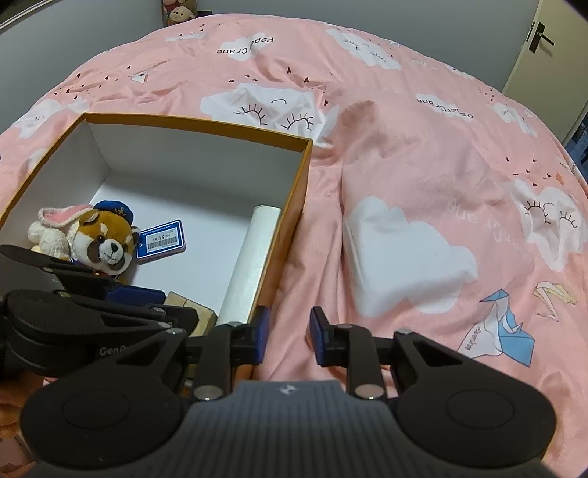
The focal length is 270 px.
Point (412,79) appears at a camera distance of 24 inches.
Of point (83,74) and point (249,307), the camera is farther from point (83,74).
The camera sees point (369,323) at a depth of 8 inches.
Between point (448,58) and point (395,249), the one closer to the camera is point (395,249).
